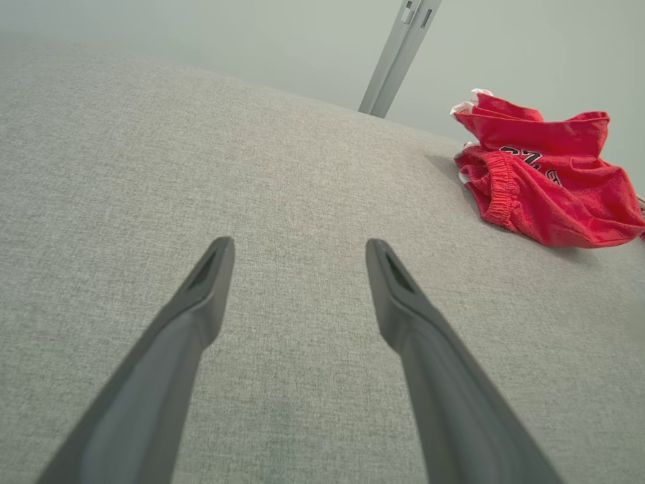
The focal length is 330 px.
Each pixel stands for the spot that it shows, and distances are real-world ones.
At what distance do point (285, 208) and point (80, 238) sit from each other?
0.430ft

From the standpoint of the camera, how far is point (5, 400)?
116 millimetres

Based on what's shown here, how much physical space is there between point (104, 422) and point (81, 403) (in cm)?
10.5

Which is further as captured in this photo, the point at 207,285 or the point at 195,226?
the point at 195,226

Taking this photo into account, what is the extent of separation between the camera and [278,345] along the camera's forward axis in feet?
0.564

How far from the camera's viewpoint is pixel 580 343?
0.256 meters

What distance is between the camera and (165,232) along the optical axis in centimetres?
18.8

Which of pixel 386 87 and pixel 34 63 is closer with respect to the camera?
pixel 34 63

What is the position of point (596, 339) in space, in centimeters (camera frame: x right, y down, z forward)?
(20.7, 7.4, 26.5)

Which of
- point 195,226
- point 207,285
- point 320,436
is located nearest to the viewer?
point 207,285

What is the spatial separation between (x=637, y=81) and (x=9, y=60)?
3.916 feet

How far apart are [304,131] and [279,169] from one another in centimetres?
8.7

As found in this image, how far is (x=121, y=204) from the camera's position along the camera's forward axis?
7.47 inches

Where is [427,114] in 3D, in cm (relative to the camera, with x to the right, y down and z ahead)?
(25.4, -31.0, 81.0)

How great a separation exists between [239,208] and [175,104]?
0.152 meters

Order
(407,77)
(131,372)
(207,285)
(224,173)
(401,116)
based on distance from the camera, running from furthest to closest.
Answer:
(401,116), (407,77), (224,173), (207,285), (131,372)

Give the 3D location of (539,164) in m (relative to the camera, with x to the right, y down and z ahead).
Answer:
(0.205, -0.074, 0.326)

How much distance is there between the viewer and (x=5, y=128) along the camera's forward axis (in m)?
0.199

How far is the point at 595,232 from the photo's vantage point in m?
0.313

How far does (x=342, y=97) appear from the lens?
74.8 centimetres

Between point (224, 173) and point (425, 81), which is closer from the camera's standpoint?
point (224, 173)

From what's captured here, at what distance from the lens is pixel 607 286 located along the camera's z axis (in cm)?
32.5

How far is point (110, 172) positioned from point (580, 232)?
1.256ft
